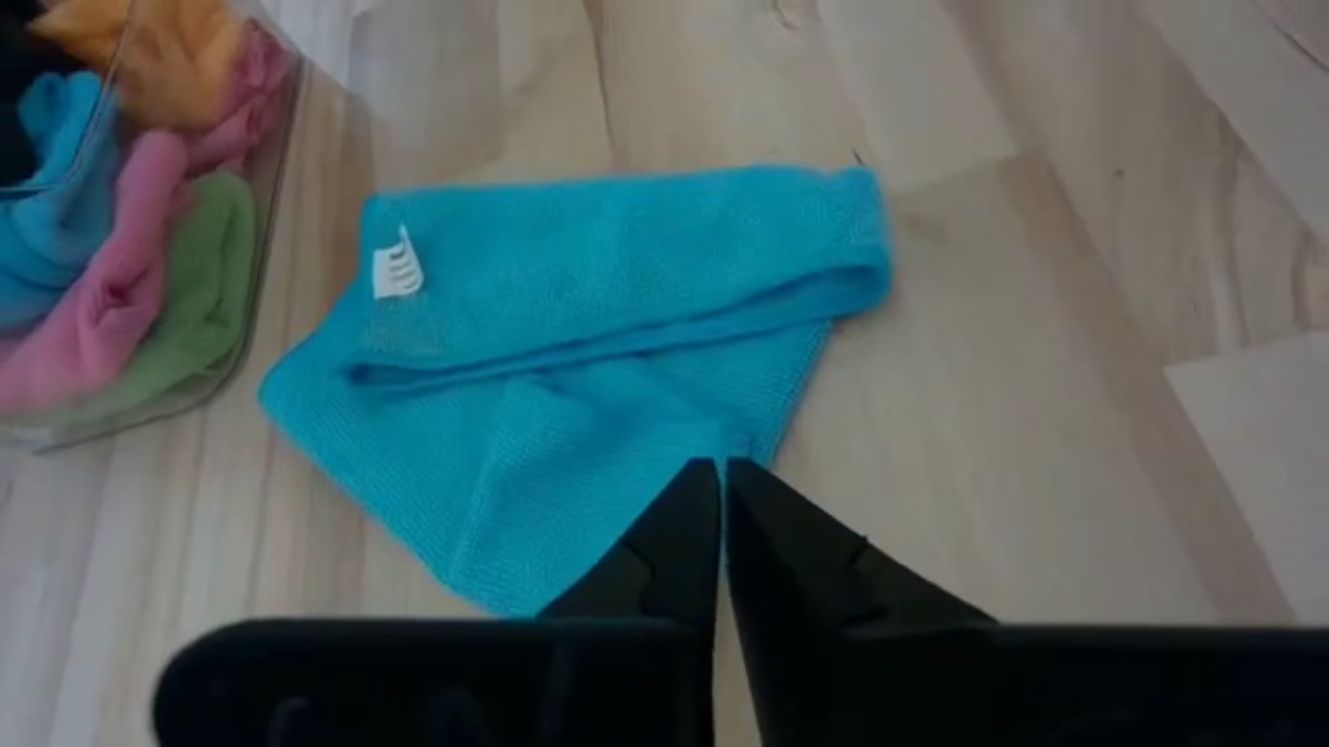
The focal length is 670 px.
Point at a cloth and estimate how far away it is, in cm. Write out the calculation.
Location: (196, 333)
Opposite edges: (116, 413), (255, 204)
Size in the image = √((255 - 116)² + (413 - 204)²) = 251 px
Actual size ≈ 11.2 cm
Depth = focal length · actual size / size in the image = 670 · 11.2 / 251 = 29.9 cm
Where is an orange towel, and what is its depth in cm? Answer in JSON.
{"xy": [187, 32], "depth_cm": 32.5}
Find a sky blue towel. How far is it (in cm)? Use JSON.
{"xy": [501, 401], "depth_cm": 22.3}
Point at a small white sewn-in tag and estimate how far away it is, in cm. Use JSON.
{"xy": [399, 277], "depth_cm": 25.4}
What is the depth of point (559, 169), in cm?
27.7
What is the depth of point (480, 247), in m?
0.254
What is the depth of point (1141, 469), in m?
0.168
